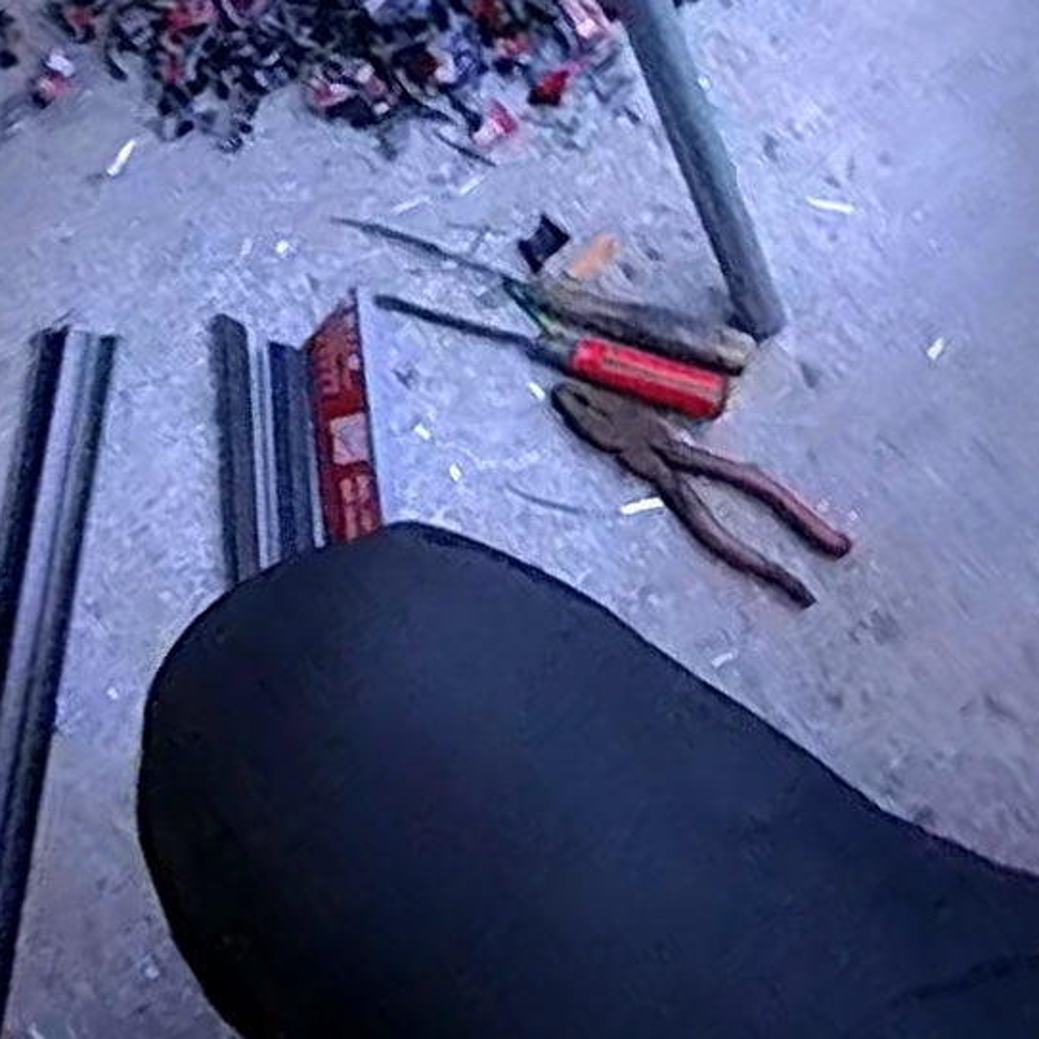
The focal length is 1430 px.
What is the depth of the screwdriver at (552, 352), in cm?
80.3
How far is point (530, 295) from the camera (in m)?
0.797
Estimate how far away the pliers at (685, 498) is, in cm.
79.4
